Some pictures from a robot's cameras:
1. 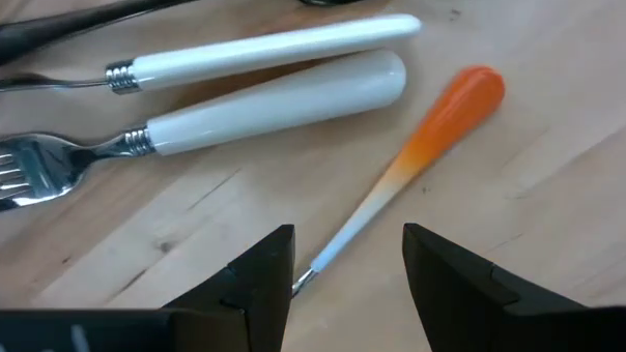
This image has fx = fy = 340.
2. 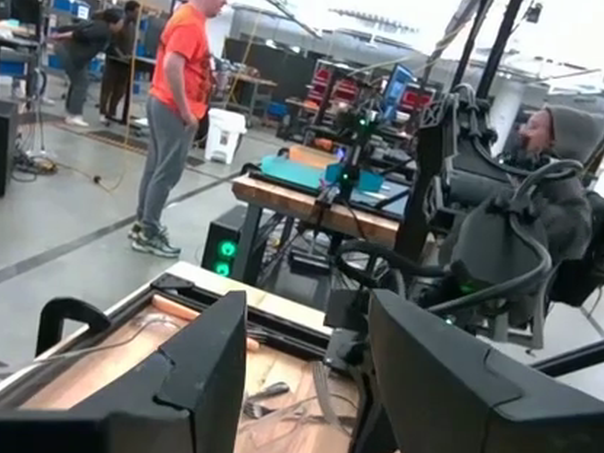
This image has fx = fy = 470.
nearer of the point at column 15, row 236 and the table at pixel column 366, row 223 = The table at pixel column 366, row 223.
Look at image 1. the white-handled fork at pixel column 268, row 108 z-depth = 10.9 cm.
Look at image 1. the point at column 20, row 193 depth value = 12.1 cm.
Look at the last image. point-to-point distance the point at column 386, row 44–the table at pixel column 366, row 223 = 411.1 cm.
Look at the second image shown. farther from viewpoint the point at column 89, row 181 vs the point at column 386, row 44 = The point at column 386, row 44.
